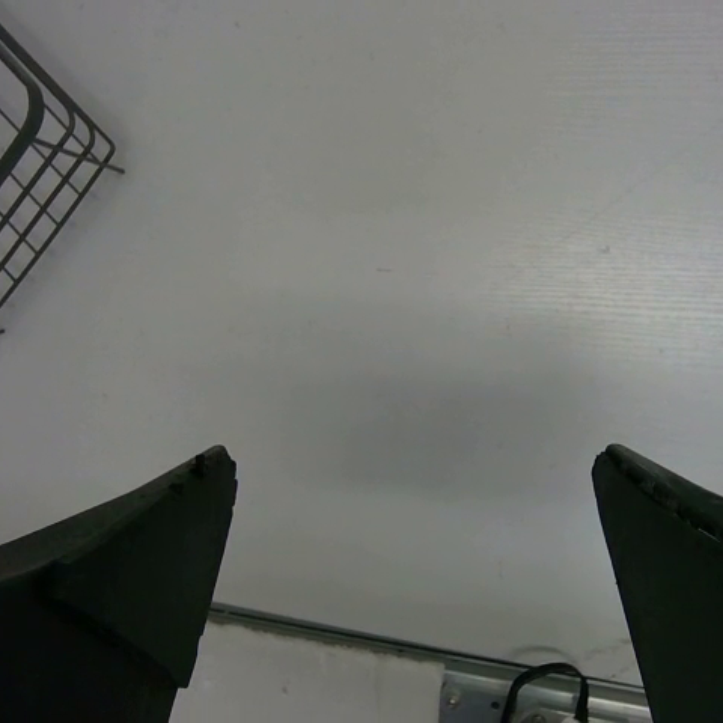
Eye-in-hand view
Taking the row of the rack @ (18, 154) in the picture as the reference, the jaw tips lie below it.
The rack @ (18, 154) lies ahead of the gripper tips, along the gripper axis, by 25 cm.
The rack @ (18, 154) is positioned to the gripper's left.
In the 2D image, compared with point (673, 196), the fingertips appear lower.
